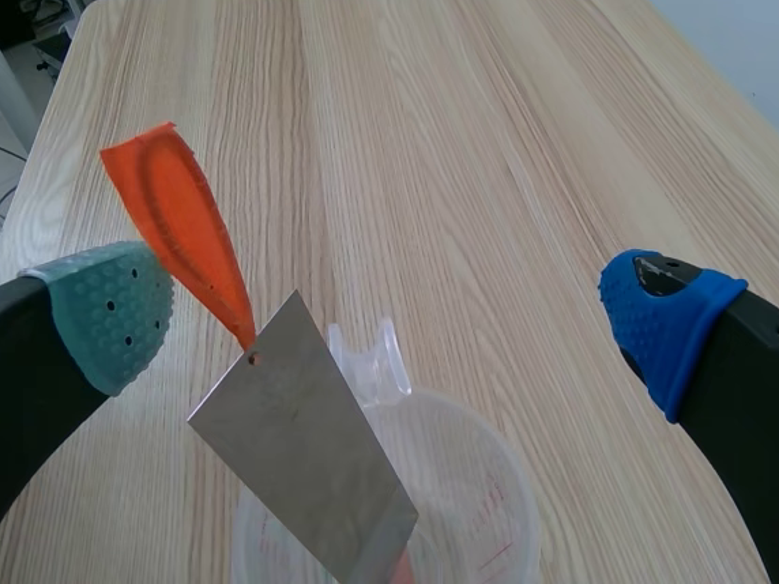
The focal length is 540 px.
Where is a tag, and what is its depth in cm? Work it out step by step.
Position in the image: (179, 222)
Opposite edges: (158, 258), (224, 223)
Apparent size = √((224 - 158)² + (258 - 223)²) = 75 px
True size ≈ 1.3 cm
Distance from the camera = focal length · true size / apparent size = 540 · 1.3 / 75 = 9.4 cm
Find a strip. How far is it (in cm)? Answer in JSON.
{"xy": [307, 460], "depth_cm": 16.5}
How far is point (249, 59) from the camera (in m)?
0.482
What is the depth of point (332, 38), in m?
0.512
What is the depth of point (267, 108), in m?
0.436
